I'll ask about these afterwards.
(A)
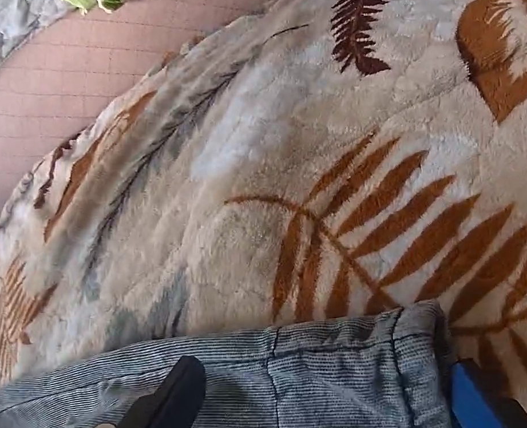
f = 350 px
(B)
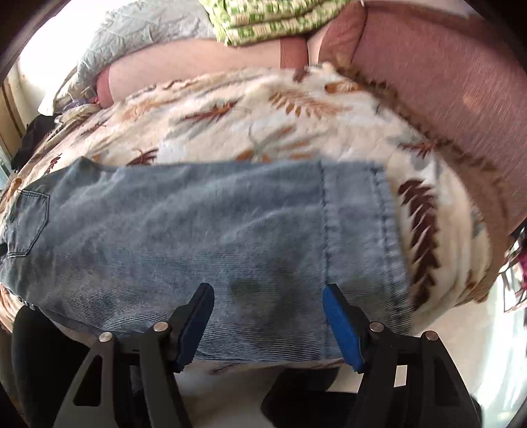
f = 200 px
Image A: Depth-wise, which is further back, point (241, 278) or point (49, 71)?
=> point (49, 71)
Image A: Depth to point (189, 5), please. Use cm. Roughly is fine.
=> around 35 cm
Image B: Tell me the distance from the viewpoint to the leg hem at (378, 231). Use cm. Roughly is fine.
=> around 15 cm
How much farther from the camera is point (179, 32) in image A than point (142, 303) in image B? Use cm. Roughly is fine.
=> 24 cm
